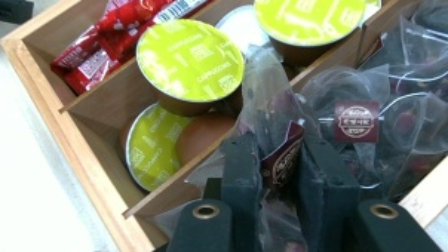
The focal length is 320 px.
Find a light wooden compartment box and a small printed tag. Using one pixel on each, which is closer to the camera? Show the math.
Light wooden compartment box: pixel (86, 119), depth ≈ 17.3 cm
Small printed tag: pixel (355, 128), depth ≈ 15.2 cm
Compare the depths: 15.2 < 17.3
Closer: small printed tag
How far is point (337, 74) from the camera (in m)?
0.16
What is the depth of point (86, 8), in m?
0.20
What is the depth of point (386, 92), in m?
0.16
